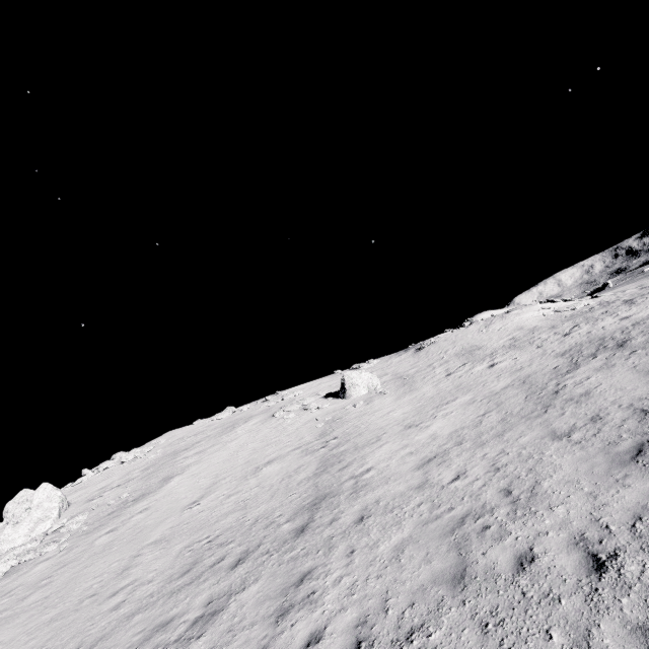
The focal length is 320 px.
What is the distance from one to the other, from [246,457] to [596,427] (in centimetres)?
1796

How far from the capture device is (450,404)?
1692 cm

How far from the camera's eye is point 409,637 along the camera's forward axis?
5227mm

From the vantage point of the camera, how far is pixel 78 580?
1308cm

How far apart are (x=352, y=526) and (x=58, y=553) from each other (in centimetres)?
1719

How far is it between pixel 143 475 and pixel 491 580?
26137 millimetres

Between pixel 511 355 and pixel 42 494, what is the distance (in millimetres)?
33568

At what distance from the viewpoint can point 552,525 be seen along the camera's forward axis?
6.16 metres

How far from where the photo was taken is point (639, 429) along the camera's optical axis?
7.92m

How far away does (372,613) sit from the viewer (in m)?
6.06

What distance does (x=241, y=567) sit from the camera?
966 centimetres

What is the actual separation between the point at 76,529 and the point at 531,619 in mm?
23620

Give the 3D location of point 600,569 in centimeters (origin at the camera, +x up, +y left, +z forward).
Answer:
(-369, -416, 489)

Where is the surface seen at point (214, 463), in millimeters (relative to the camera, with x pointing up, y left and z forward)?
(-9279, 7322, 21594)

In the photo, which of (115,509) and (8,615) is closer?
(8,615)

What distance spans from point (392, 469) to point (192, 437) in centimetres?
2442

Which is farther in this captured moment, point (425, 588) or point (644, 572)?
point (425, 588)

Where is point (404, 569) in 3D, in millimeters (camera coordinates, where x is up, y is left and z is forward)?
(-5150, -1674, 6824)

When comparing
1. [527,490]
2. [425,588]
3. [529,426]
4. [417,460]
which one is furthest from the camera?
[417,460]

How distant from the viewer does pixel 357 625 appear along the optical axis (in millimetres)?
5945

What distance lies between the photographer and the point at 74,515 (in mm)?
21297

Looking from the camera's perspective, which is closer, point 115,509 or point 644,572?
point 644,572

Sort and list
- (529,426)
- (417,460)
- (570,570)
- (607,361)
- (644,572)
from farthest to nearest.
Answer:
(607,361), (417,460), (529,426), (570,570), (644,572)
